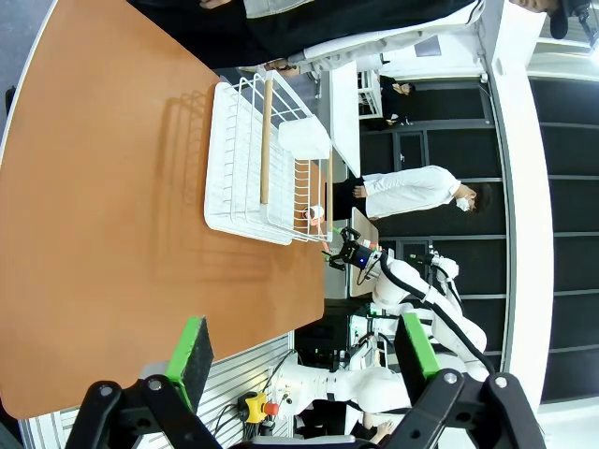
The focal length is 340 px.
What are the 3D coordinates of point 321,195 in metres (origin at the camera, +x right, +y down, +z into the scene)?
(0.086, -0.129, 1.300)

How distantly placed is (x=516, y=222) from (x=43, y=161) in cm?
377.4

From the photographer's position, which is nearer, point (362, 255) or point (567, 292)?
point (362, 255)

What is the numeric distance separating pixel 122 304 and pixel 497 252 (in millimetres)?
3730

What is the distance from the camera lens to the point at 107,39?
385 mm

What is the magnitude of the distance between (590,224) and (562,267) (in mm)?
615

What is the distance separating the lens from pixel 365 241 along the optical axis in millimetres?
1141

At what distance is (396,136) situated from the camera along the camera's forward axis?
3.946 metres

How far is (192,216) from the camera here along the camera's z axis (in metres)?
0.594

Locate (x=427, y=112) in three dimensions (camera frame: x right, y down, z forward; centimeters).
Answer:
(158.0, -144.3, 382.3)

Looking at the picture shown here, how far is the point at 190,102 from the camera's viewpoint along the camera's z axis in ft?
1.915

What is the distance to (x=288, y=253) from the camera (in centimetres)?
100.2

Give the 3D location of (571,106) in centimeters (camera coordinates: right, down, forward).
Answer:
(330.0, -149.7, 295.9)

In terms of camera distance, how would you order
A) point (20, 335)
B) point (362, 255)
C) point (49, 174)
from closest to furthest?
point (20, 335), point (49, 174), point (362, 255)

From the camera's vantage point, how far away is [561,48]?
273.0cm

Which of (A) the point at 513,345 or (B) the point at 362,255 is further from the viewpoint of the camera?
(A) the point at 513,345

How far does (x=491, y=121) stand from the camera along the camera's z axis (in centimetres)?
346.0

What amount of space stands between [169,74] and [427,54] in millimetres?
3897

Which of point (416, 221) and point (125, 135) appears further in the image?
point (416, 221)

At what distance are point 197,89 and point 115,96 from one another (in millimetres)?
214

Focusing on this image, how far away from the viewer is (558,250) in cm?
293.4

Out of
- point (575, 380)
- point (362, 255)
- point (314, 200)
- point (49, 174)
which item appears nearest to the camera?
point (49, 174)

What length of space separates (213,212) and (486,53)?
4196 millimetres
